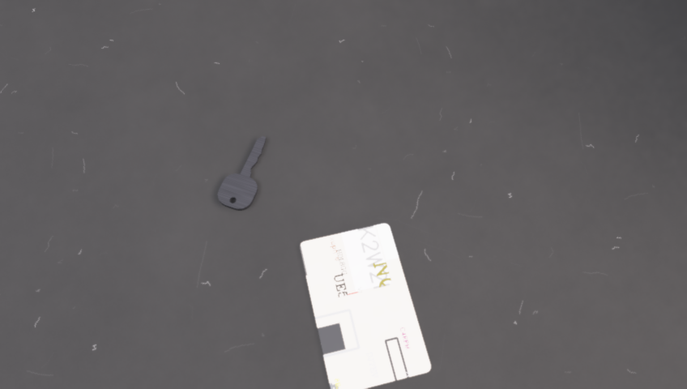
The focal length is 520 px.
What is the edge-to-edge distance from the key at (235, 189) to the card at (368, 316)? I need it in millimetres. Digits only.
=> 39
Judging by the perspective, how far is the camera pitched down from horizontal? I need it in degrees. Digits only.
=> 66
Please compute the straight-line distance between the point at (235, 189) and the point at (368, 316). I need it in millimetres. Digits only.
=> 109
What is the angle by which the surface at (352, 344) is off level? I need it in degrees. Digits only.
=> 0
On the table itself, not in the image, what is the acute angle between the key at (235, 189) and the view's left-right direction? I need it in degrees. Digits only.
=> 70
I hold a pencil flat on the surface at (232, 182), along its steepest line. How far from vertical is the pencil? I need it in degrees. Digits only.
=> 90
